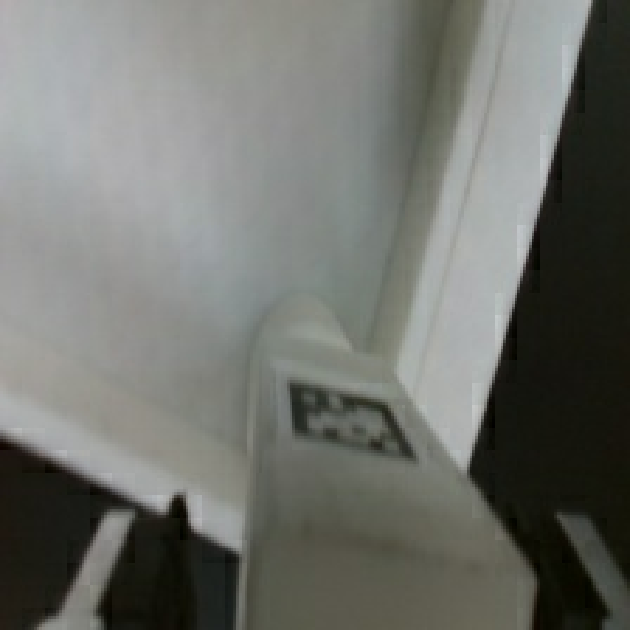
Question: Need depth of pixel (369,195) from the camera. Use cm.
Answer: Pixel (369,195) sits about 14.4 centimetres away.

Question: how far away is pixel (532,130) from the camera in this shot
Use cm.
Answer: Maybe 12.1 centimetres.

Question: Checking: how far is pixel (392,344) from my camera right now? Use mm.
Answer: Roughly 130 millimetres.

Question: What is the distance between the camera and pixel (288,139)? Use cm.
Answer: The camera is 13.8 centimetres from pixel (288,139).

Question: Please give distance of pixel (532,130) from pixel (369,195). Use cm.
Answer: Straight line: 4.8 centimetres.

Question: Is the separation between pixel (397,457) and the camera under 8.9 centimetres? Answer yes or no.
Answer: Yes

